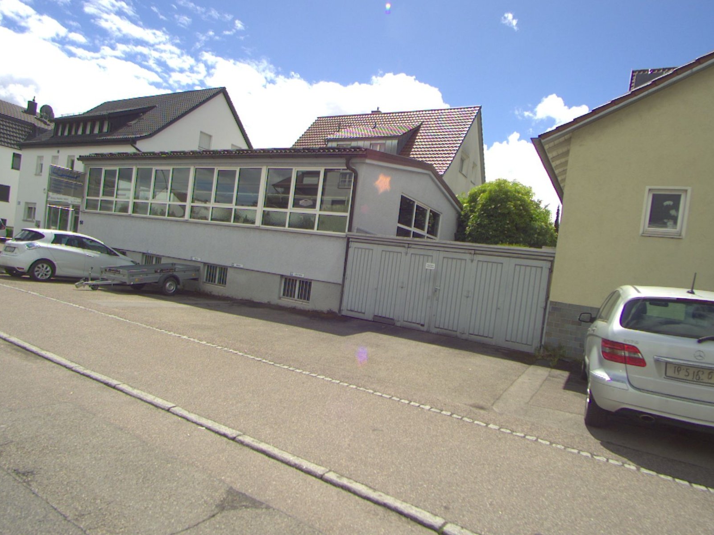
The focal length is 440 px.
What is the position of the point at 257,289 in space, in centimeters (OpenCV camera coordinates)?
(-313, 67, 1381)

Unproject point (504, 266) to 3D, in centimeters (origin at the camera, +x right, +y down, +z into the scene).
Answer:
(326, -2, 979)

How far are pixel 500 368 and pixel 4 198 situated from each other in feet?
145

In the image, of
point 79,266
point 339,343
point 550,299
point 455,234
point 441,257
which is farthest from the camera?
point 455,234

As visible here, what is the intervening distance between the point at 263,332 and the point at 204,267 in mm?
7454

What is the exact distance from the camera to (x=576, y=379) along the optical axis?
7433mm

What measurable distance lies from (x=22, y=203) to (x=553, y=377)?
38448 millimetres

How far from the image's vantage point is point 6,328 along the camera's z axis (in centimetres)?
678

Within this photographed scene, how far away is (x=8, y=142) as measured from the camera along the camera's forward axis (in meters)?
37.5

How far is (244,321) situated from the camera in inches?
385

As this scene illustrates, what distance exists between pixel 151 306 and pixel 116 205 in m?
9.58

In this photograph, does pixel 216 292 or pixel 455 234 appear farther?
pixel 455 234

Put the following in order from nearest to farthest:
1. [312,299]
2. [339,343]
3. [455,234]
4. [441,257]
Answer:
1. [339,343]
2. [441,257]
3. [312,299]
4. [455,234]

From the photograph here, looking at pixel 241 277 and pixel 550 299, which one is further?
pixel 241 277

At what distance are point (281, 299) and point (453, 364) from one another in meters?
7.19

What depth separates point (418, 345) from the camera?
8997mm

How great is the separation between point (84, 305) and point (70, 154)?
25.9m

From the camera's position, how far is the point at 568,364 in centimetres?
848

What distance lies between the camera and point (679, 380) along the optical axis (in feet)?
13.9

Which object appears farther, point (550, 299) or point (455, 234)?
point (455, 234)

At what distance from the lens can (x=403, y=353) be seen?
26.5 feet

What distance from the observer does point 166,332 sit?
7.43m

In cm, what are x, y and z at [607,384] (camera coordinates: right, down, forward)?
(257, 116, 451)
